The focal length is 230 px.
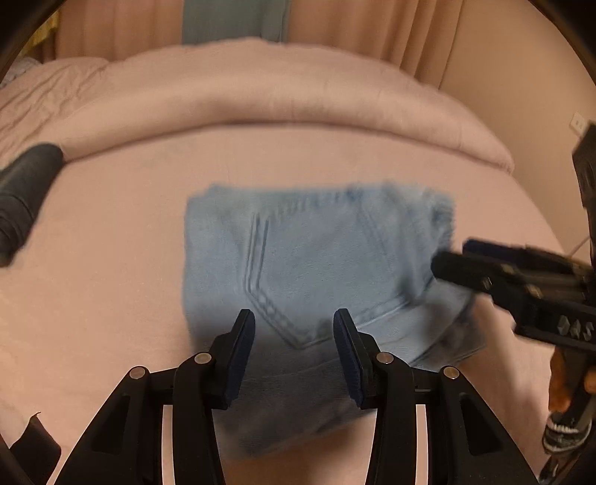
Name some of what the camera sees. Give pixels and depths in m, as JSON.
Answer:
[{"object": "bunched pink duvet", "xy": [260, 93], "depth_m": 0.278}]

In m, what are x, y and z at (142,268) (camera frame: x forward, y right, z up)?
(0.157, -0.126, -0.012)

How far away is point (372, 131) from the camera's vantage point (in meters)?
0.356

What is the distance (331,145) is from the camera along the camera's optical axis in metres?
0.300

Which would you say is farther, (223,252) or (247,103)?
(247,103)

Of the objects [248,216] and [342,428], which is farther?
[248,216]

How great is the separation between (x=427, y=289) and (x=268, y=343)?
0.459 ft

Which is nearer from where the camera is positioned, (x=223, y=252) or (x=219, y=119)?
(x=223, y=252)

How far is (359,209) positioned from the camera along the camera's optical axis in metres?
0.212

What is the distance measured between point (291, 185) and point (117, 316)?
20.4 centimetres

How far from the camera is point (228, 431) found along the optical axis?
104mm

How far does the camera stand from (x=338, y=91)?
0.993ft

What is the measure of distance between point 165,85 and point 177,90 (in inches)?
1.46

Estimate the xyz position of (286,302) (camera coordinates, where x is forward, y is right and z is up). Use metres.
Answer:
(0.160, -0.007, -0.035)

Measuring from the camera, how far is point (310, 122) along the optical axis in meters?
0.329

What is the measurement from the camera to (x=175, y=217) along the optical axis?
191mm

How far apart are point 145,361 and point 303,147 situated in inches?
11.59

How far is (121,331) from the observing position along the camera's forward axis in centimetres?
12.4
